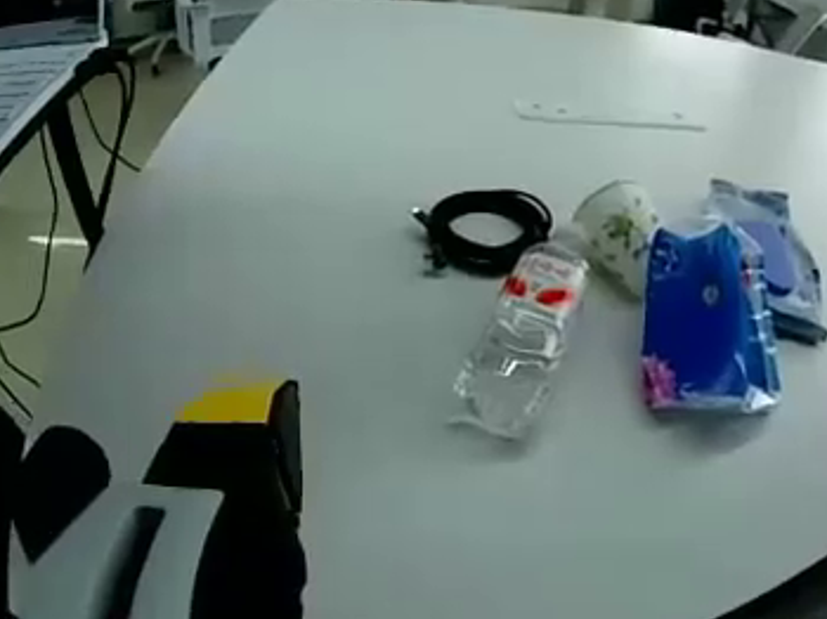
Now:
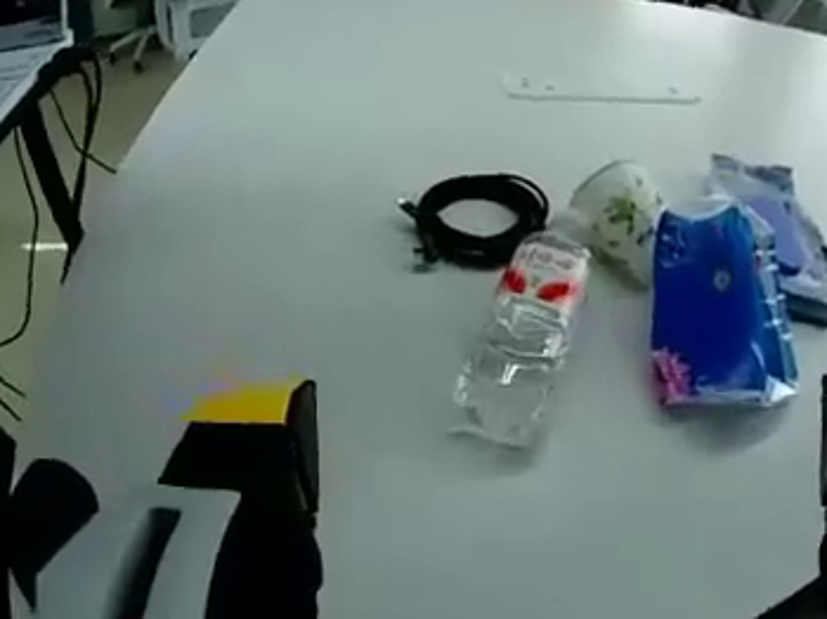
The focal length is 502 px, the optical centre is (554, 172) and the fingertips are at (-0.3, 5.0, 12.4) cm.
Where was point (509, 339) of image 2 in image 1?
[509, 337]
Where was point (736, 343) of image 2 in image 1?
[720, 354]
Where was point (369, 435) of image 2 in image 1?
[373, 423]
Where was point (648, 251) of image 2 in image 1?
[642, 265]
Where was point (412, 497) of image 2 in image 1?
[409, 480]
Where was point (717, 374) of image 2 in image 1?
[701, 381]
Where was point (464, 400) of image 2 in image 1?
[464, 392]
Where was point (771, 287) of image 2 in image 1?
[758, 303]
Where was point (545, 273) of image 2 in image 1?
[545, 280]
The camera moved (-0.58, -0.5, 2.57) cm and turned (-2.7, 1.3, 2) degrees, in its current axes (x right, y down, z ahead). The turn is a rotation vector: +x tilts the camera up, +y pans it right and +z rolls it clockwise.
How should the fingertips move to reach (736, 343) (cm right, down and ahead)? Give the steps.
In image 1: (720, 354)
Lens distortion: large, but it mostly cancels out here
With the camera's turn undone = (720, 354) rotated by (2.7, -1.3, -2) degrees = (711, 321)
Shift in x = 711 − 736 = -25 px
Pixels from centre = 711 − 554 = 157 px
Depth = (focal length × move right − pixels from centre × move ahead) / shift = (502 × (-0.58) − 157 × 2.57) / (-25) = (-291.16 − 403.49) / (-25) = -694.65 / (-25) = 27.8 cm
Right of the camera ≈ 11.0 cm
Down from the camera ≈ 10.4 cm
Offset = (right, down, depth) − fingertips = (11.0, 10.4, 27.8) − (-0.3, 5.0, 12.4) = (11.3, 5.4, 15.4) cm
If I closed now, would that point be between the fingertips? no
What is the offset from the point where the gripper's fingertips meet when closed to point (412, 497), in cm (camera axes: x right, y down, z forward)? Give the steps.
In image 1: (409, 480)
Lens distortion: too large to triangulate
Depth ≈ 20.8 cm
Right of the camera ≈ -7.2 cm
Down from the camera ≈ 16.5 cm
Offset = (right, down, depth) − fingertips = (-7.2, 16.5, 20.8) − (-0.3, 5.0, 12.4) = (-6.9, 11.5, 8.4) cm
If I closed now, would that point be between the fingertips? no
